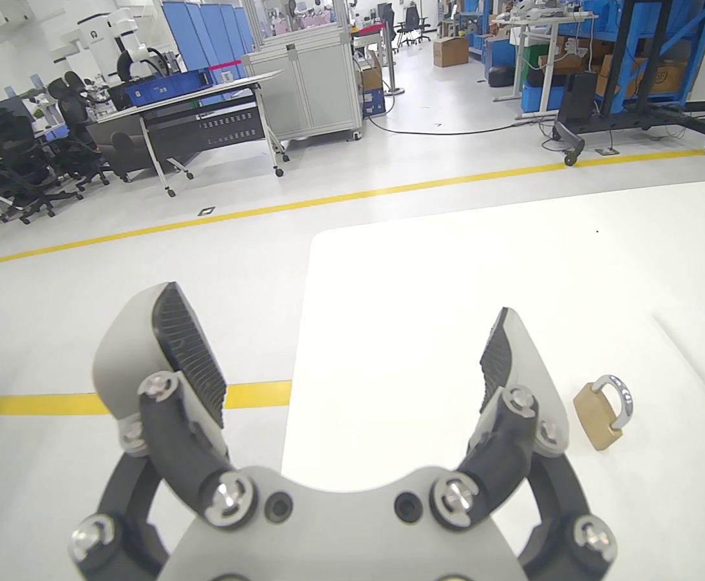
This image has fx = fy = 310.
[request] I'm wondering how far the spot at pixel (118,120) is from the spot at pixel (592,498). Give it in feet. Roughly is fine.
[reply] It's about 14 feet.
[request] camera to the spot at pixel (550,73) distance pls
Give it in feet. Roughly is fine.
[reply] Around 8 feet.
[request] Give me the depth of the spot at pixel (268,89). Give it in feet. Roughly is fine.
[reply] Looks like 9 feet.
[request] distance from camera to the spot at pixel (351,96), in feet? Roughly is fine.
[reply] Close to 9 feet.
[request] Farther one, the spot at pixel (233,156) or the spot at pixel (592,498)?
[reply] The spot at pixel (233,156) is the more distant one.
[request] Report the depth value at the spot at pixel (90,84). Give it in feet. Roughly is fine.
[reply] 10 feet.
